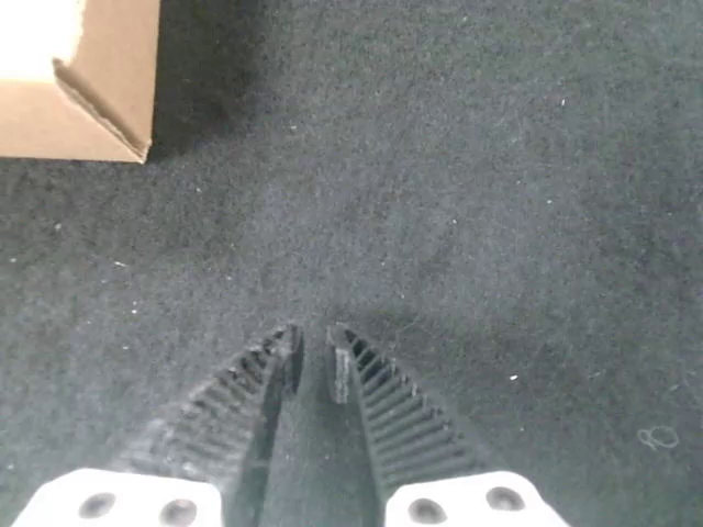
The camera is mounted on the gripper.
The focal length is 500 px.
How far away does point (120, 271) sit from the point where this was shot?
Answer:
13.2 centimeters
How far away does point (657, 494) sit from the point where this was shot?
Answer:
14.0 centimeters
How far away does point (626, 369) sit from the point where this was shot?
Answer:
14.4 centimeters
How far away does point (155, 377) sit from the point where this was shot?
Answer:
13.0 centimeters
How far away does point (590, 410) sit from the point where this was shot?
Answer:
14.3 centimeters
